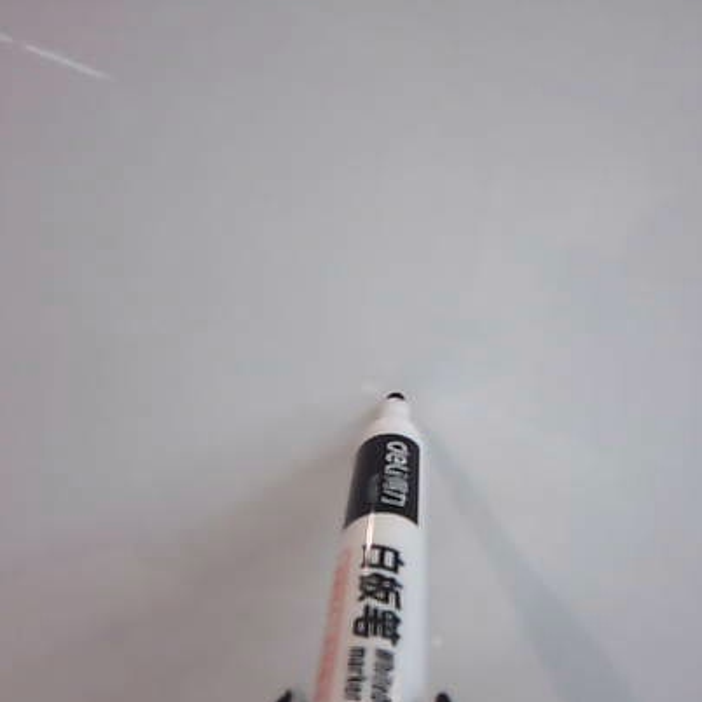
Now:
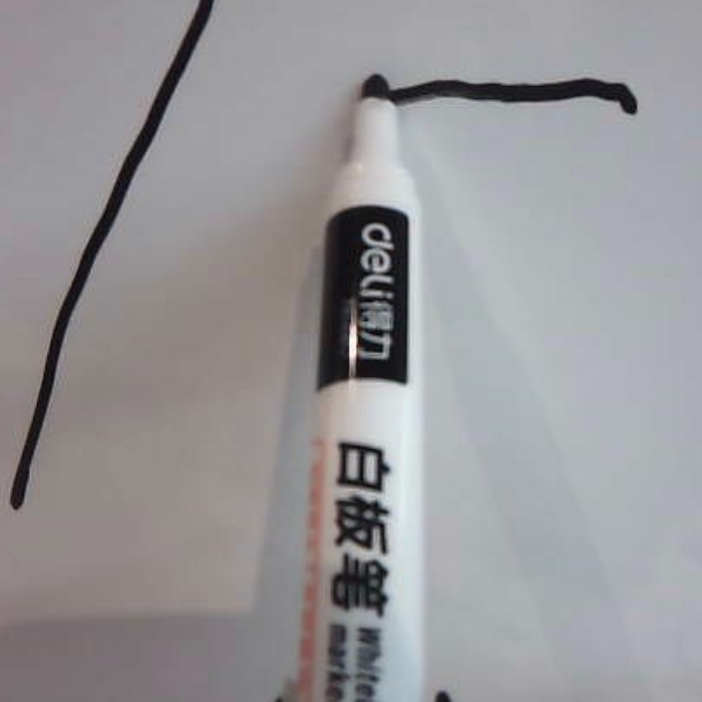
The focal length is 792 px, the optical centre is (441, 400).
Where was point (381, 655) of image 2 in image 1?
moved
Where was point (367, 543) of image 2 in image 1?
moved
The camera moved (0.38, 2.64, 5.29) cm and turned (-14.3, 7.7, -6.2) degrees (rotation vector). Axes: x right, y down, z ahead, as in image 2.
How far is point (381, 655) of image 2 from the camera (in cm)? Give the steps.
Same point in image 1: it moved, so can't triangulate
Estimated depth ≈ 9.3 cm
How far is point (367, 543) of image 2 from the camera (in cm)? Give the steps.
Same point in image 1: it moved, so can't triangulate
Estimated depth ≈ 9.8 cm
